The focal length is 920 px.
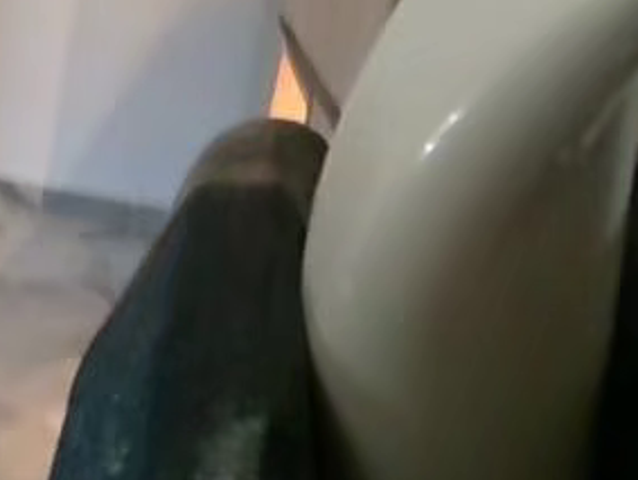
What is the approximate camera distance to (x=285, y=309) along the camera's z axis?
64mm

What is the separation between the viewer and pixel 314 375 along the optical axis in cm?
6.2

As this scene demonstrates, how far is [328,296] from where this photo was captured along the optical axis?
0.061 metres

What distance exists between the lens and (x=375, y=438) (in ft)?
0.203

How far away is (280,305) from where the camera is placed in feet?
0.210

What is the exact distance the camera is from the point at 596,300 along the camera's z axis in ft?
0.204

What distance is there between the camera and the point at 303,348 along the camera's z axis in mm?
63

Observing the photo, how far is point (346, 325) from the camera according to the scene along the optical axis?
0.198 ft

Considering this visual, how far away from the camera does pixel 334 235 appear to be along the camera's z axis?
6.1 cm
